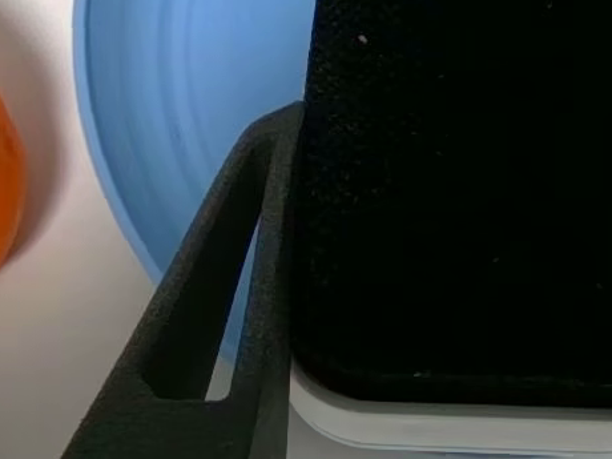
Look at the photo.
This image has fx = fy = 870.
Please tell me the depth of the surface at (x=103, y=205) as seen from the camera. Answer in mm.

238 mm.

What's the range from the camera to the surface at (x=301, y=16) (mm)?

227 mm.

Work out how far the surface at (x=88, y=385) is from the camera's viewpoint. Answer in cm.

23.4 cm.

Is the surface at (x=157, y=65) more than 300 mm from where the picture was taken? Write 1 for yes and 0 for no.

0

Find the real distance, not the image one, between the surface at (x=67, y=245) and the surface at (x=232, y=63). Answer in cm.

6.5 cm.

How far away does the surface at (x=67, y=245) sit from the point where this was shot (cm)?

23.8 cm.

